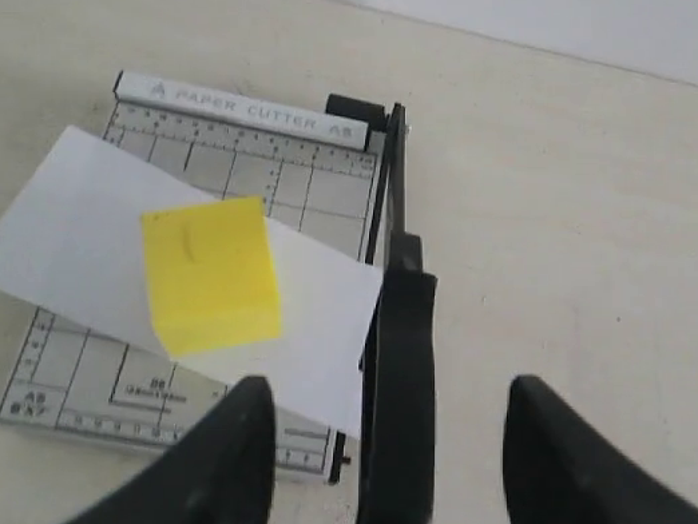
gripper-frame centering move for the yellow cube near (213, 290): left: 9 cm, down: 6 cm
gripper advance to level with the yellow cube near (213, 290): 19 cm
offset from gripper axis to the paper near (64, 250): left: 19 cm, down: 6 cm
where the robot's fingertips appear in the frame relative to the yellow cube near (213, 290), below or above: below
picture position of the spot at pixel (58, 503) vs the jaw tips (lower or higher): lower
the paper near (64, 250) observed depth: 38 cm
